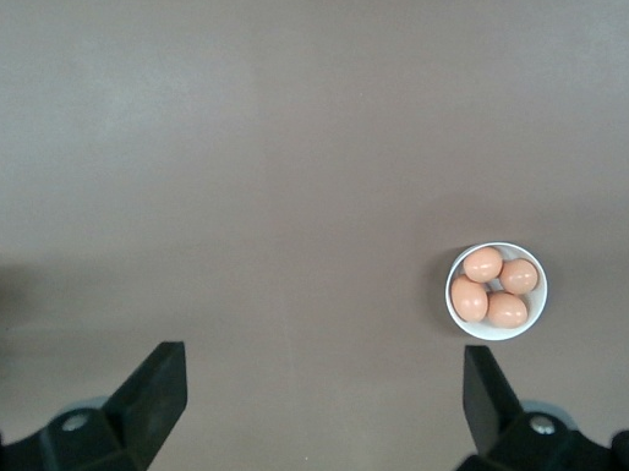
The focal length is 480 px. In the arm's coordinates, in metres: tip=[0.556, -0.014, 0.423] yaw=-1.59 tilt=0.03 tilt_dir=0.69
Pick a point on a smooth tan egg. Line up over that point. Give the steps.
Smooth tan egg: at (468, 294)
Where the gripper would land: (355, 200)
Gap right in the image ≈ 0.130 m
Gap up in the image ≈ -0.108 m
Image right, in the arm's axes = (cos(yaw), sin(yaw)) = (cos(-1.59), sin(-1.59)) = (-0.019, -1.000)
Image up, in the arm's axes = (-sin(yaw), cos(yaw)) = (1.000, -0.019)
Move = gap right × image right + gap up × image up = 0.130 × (-0.019, -1.000) + (-0.108) × (1.000, -0.019) = (-0.110, -0.128) m
Goal = tip + move = (0.556, -0.014) + (-0.110, -0.128) = (0.446, -0.142) m
Length of the move = √((-0.110)² + (-0.128)²) = 0.169 m
Lined up before the move (within 0.02 m)? 0.169 ≥ 0.02, so no
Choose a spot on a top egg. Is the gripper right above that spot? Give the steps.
Top egg: at (483, 263)
Where the gripper would land: (355, 200)
Gap right in the image ≈ 0.147 m
Gap up in the image ≈ -0.070 m
Image right, in the arm's axes = (cos(yaw), sin(yaw)) = (cos(-1.59), sin(-1.59)) = (-0.019, -1.000)
Image up, in the arm's axes = (-sin(yaw), cos(yaw)) = (1.000, -0.019)
Move = gap right × image right + gap up × image up = 0.147 × (-0.019, -1.000) + (-0.070) × (1.000, -0.019) = (-0.073, -0.146) m
Goal = tip + move = (0.556, -0.014) + (-0.073, -0.146) = (0.483, -0.160) m
Length of the move = √((-0.073)² + (-0.146)²) = 0.163 m
Lined up (within 0.02 m)? 0.163 ≥ 0.02, so no
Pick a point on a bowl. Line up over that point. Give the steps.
Bowl: at (483, 330)
Where the gripper would land: (355, 200)
Gap right in the image ≈ 0.149 m
Gap up in the image ≈ -0.152 m
Image right, in the arm's axes = (cos(yaw), sin(yaw)) = (cos(-1.59), sin(-1.59)) = (-0.019, -1.000)
Image up, in the arm's axes = (-sin(yaw), cos(yaw)) = (1.000, -0.019)
Move = gap right × image right + gap up × image up = 0.149 × (-0.019, -1.000) + (-0.152) × (1.000, -0.019) = (-0.155, -0.146) m
Goal = tip + move = (0.556, -0.014) + (-0.155, -0.146) = (0.401, -0.160) m
Length of the move = √((-0.155)² + (-0.146)²) = 0.213 m
Lined up before the move (within 0.02 m)? 0.213 ≥ 0.02, so no
